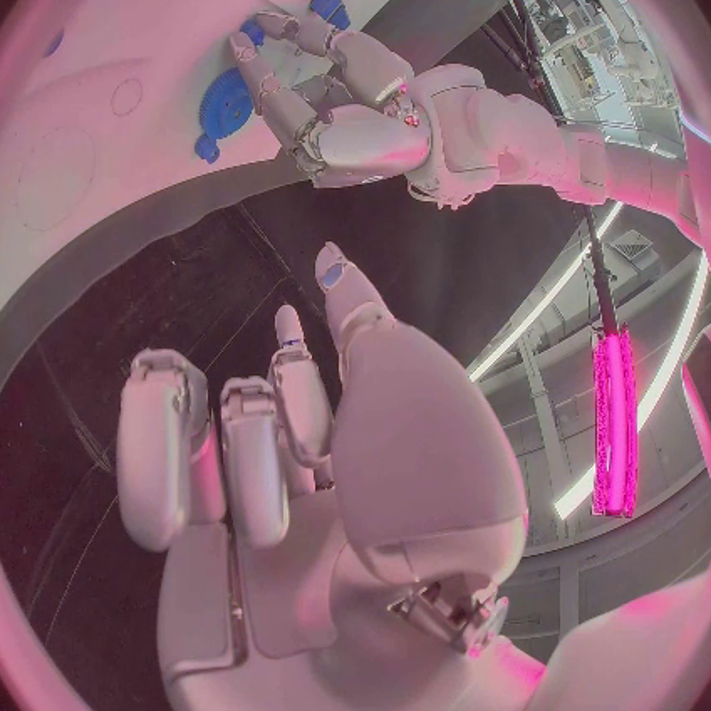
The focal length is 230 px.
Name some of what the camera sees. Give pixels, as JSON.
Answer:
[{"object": "board", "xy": [109, 138]}]

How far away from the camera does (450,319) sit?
3.611 ft

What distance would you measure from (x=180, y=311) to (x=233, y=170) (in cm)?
53.6

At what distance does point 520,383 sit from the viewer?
7.621 feet

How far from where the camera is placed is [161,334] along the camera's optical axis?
0.533 meters

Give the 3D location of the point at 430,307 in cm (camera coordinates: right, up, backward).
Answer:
(36.6, 18.7, -106.7)

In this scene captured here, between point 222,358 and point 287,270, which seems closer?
point 222,358

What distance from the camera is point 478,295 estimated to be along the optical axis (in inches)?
39.44

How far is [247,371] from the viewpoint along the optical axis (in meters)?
0.725

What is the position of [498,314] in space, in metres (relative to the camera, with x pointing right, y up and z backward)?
(0.756, 0.172, -1.047)

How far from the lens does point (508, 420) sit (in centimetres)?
232.3

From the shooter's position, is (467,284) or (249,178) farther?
(467,284)

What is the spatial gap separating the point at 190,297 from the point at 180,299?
37 mm

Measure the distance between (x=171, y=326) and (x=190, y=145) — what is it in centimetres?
59.2

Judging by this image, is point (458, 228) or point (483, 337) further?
point (483, 337)

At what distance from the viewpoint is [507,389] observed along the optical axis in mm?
2478

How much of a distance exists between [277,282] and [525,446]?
281.5 cm

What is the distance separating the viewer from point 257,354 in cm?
77.2
